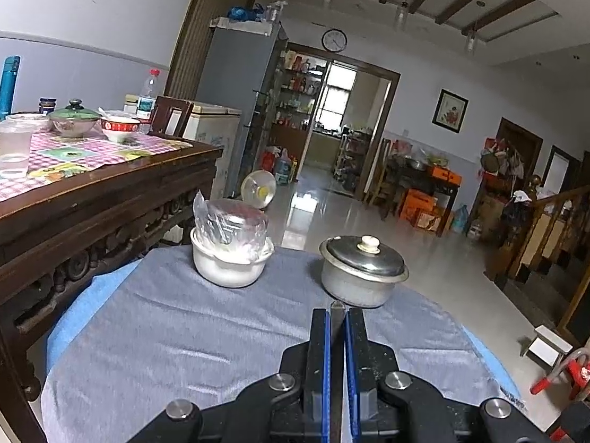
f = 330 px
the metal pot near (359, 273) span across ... 0.204 m.
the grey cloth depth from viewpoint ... 0.464 m.
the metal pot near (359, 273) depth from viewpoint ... 0.699 m.
